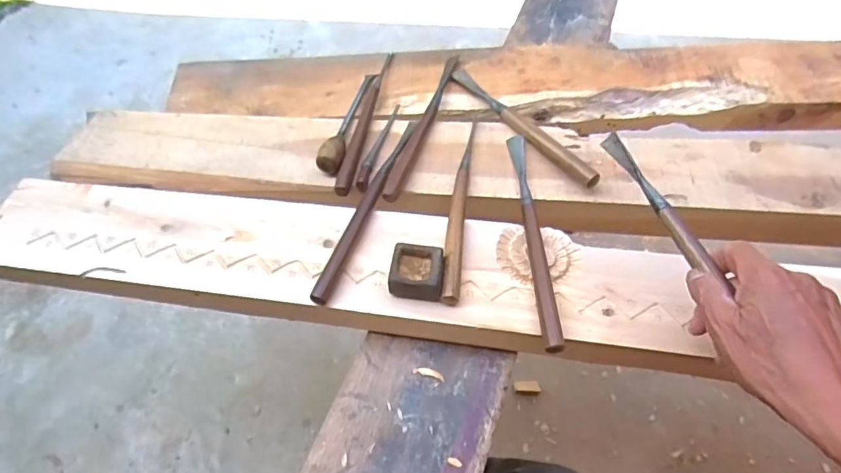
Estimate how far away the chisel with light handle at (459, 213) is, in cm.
53.9
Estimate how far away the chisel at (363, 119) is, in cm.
62.3
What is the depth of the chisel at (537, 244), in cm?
51.9
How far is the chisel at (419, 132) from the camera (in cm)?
61.3
